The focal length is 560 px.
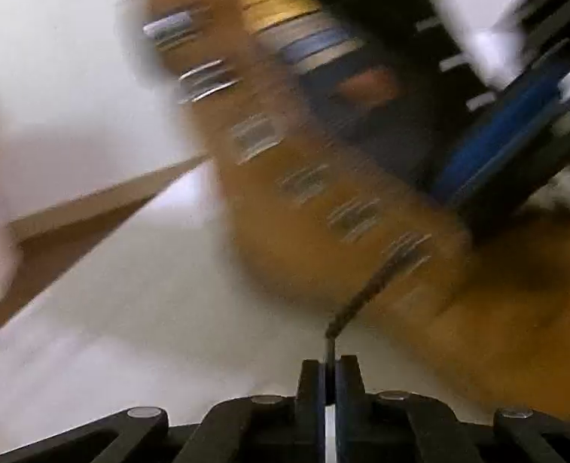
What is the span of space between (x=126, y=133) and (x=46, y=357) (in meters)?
1.474

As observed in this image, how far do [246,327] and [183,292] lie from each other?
0.057 m

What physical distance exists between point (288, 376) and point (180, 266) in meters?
0.127

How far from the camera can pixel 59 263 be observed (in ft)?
5.417

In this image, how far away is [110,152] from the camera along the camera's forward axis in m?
1.702

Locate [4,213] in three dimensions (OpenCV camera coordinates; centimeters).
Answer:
(-93.8, -6.2, 171.0)

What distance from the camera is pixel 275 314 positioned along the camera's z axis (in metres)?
0.294

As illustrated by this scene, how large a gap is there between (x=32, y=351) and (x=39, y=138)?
149.4 centimetres

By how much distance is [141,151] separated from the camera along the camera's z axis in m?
1.726

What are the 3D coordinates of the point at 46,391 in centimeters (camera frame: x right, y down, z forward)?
(-13.2, 8.7, 28.0)

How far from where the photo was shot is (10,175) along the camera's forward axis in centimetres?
166.2

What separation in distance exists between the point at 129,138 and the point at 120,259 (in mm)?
1406

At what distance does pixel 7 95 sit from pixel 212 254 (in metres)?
1.484

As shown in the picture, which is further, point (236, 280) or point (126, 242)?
point (126, 242)

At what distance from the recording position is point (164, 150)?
174.1cm

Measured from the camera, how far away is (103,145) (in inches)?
66.42

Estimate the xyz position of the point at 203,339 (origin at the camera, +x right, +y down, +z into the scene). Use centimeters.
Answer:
(-4.3, 5.6, 28.9)

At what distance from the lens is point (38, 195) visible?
5.633ft

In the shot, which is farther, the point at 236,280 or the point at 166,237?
the point at 166,237

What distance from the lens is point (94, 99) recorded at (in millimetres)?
1603
